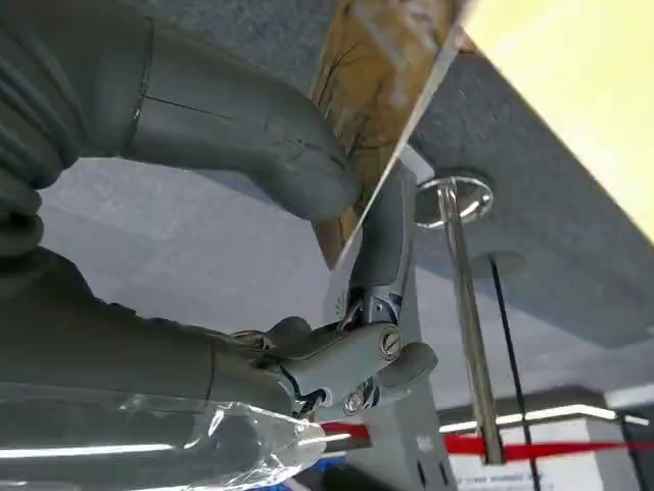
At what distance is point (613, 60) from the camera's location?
0.807 feet

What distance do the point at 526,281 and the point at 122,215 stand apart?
196.1 cm

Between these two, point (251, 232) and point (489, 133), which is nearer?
point (489, 133)

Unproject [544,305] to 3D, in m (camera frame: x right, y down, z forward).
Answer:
(1.302, 0.359, 2.589)

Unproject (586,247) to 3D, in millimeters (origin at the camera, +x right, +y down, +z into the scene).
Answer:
(1199, 7, 1990)

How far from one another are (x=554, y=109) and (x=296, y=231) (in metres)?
1.585

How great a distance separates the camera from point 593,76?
255 mm

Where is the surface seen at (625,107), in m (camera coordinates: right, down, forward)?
(0.193, -0.089, 0.276)

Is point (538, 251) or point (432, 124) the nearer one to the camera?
point (432, 124)

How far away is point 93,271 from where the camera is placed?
2099 millimetres

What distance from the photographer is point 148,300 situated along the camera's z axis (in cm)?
240.3

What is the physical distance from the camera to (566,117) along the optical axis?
28.3 cm

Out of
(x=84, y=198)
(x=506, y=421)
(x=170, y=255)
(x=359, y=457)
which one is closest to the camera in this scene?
(x=359, y=457)

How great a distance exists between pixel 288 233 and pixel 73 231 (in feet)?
2.842

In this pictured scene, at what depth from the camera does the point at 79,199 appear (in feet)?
5.349

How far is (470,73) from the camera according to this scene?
45.86 inches

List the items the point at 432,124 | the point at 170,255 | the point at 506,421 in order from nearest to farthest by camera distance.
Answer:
the point at 432,124
the point at 170,255
the point at 506,421

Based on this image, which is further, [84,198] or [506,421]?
[506,421]

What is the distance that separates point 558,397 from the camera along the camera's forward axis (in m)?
4.540

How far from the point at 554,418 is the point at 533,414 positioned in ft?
0.720

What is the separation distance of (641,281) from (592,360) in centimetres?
162.7

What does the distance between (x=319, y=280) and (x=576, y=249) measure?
1.236 meters

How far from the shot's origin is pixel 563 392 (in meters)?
4.564
